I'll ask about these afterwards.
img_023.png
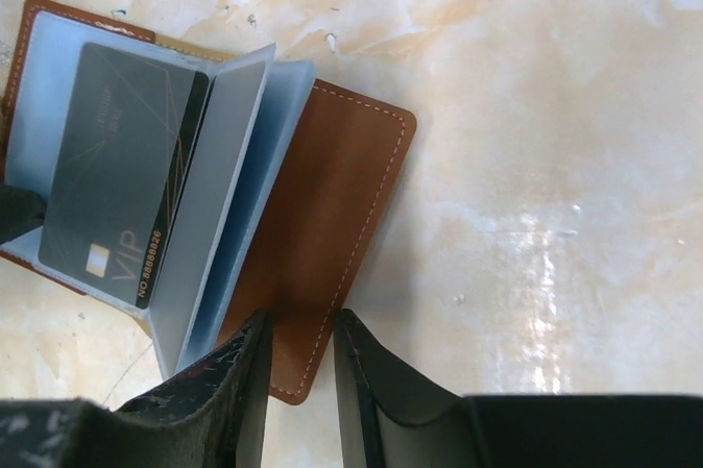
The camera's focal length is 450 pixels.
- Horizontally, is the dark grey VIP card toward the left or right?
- Left
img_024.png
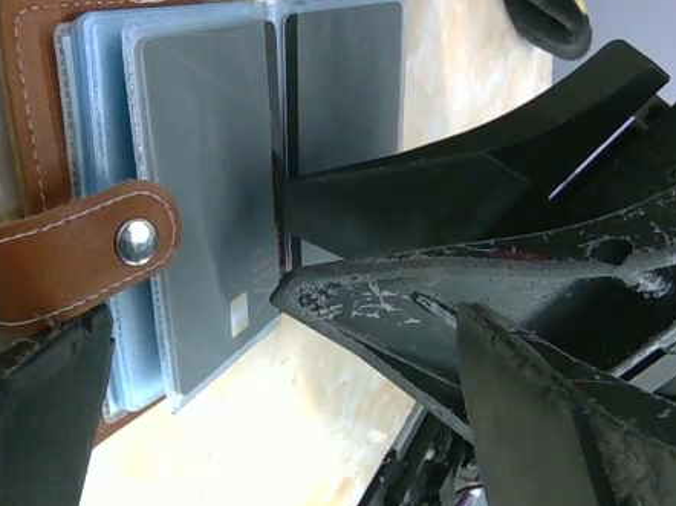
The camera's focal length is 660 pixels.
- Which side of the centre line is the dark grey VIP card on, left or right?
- Left
